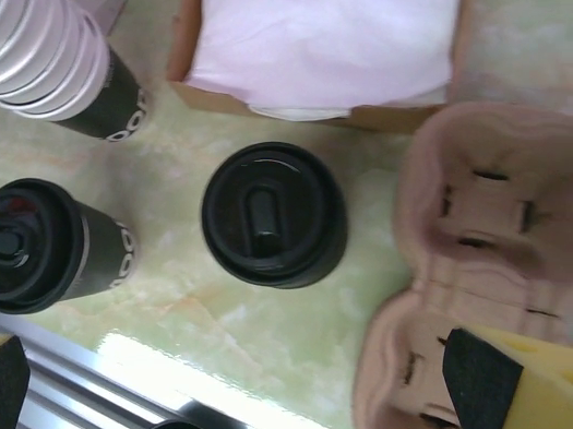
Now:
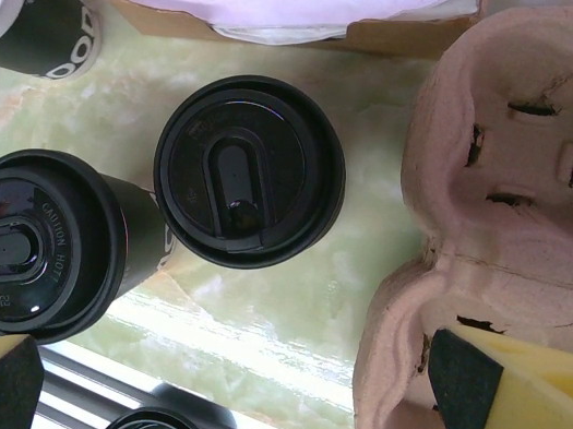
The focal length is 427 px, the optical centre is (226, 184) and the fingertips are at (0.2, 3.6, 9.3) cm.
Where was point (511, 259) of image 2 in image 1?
[470, 283]
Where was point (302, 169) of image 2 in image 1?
[314, 210]
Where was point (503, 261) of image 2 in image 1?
[464, 285]
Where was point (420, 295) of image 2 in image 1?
[402, 309]
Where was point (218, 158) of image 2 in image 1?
[252, 200]
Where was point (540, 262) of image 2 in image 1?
[493, 286]
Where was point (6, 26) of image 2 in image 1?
[88, 103]
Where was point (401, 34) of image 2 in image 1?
[390, 117]
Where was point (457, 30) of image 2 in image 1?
[431, 115]
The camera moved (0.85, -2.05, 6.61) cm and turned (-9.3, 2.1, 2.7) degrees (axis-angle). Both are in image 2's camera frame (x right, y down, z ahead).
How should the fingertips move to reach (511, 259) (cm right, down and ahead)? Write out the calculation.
Match in image 1: (470, 283)
Lens distortion: small
Without the rotation = (470, 283) rotated by (9.3, -2.1, -2.7) degrees = (447, 200)
Shift in x = 447 − 511 = -64 px
Pixels from centre = 447 − 226 = 221 px
Depth = (focal length × move right − pixels from centre × move ahead) ÷ shift = (427 × 0.85 − 221 × 6.61) ÷ (-64) = (362.95 − 1460.81) ÷ (-64) = -1097.86 ÷ (-64) = 17.2 cm
Right of the camera = (x − centre x) × depth ÷ focal length = (511 − 226) × 17.2 ÷ 427 = 11.5 cm
Down from the camera = (y − centre y) × depth ÷ focal length = (259 − 184) × 17.2 ÷ 427 = 3.0 cm
Offset = (right, down, depth) − fingertips = (11.5, 3.0, 17.2) − (0.2, 3.6, 9.3) = (11.3, -0.6, 7.9) cm
Is that point where the fingertips would close? no
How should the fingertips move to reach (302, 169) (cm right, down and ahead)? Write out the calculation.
Match in image 1: (314, 210)
Lens distortion: small
Without the rotation = (314, 210) rotated by (9.3, -2.1, -2.7) degrees = (298, 137)
Shift in y = 137 − 169 = -32 px
Pixels from centre = 137 − 184 = -47 px
Depth = (focal length × move down − pixels from centre × move ahead) ÷ shift = (427 × (-2.05) − (-47) × 6.61) ÷ (-32) = (-875.35 − (-310.67)) ÷ (-32) = -564.68 ÷ (-32) = 17.6 cm
Right of the camera = (x − centre x) × depth ÷ focal length = (302 − 226) × 17.6 ÷ 427 = 3.1 cm
Down from the camera = (y − centre y) × depth ÷ focal length = (169 − 184) × 17.6 ÷ 427 = -0.6 cm
Offset = (right, down, depth) − fingertips = (3.1, -0.6, 17.6) − (0.2, 3.6, 9.3) = (2.9, -4.2, 8.3) cm
Is that point where the fingertips would close? no
